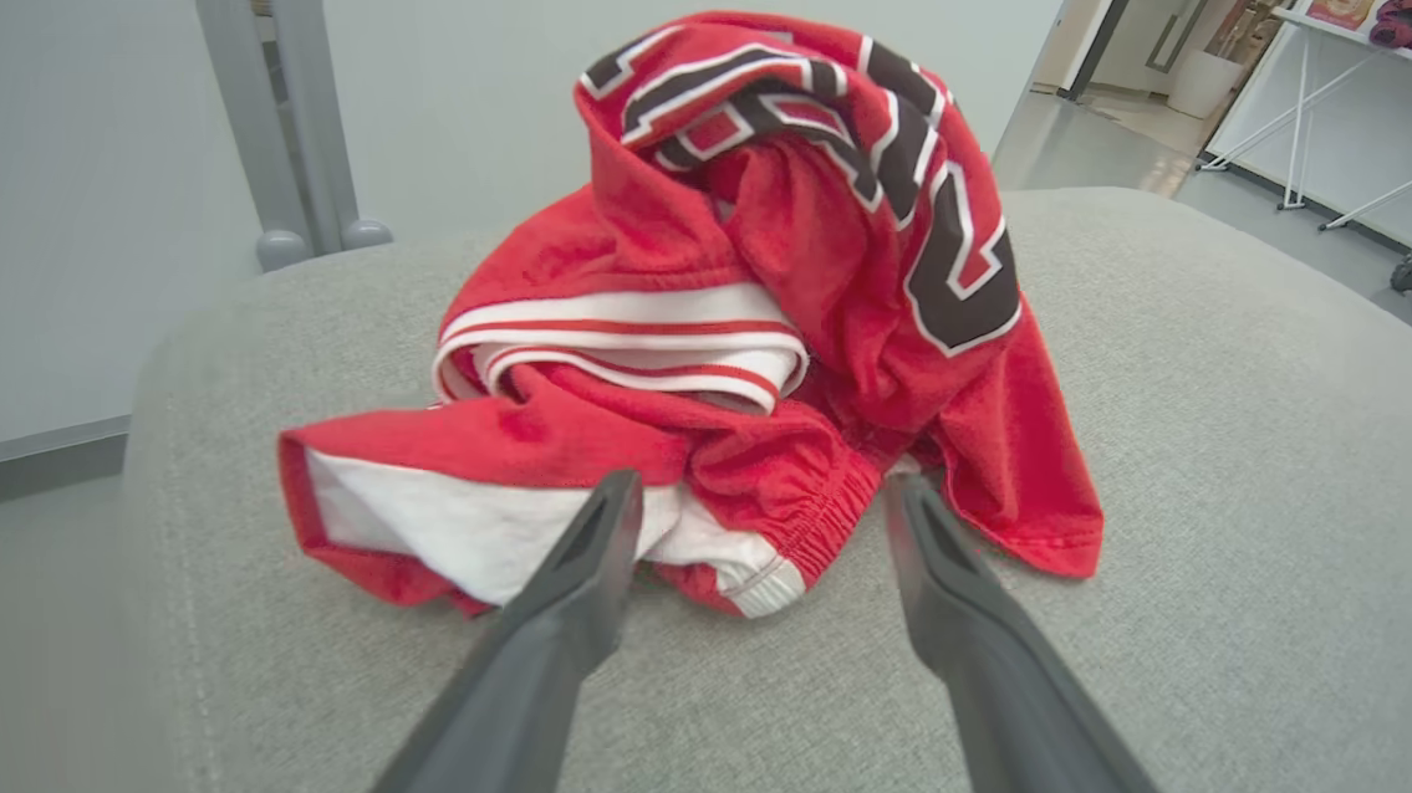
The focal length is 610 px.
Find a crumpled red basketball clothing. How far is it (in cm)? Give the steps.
Position in the image: (754, 305)
Edge pixels: (637, 40), (704, 602)
Apparent size = √((704 - 637)² + (602 - 40)²) = 566 px
Actual size ≈ 15.3 cm
Depth = focal length · actual size / apparent size = 610 · 15.3 / 566 = 16.5 cm
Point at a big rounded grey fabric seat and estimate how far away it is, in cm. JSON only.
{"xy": [1189, 490], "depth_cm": 30.0}
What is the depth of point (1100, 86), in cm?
372.0
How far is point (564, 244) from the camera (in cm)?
18.4
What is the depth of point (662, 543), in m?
0.175
